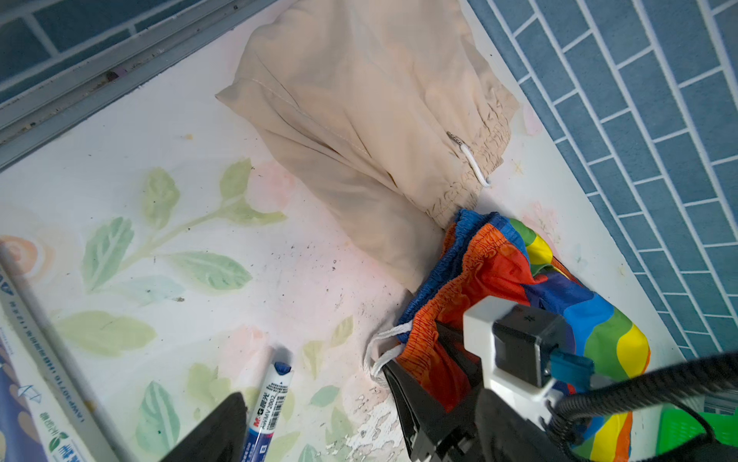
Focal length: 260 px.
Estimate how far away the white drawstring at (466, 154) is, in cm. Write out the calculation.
Real size ≈ 6.9 cm
Edges: (453, 134), (488, 186)
Apparent size = √((488 - 453)² + (186 - 134)²) = 63 px
Distance from the camera = focal length · real size / apparent size = 260 · 6.9 / 63 = 28.5 cm
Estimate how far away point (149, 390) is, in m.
0.179
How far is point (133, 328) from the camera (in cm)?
17.9
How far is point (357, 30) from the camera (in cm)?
21.9
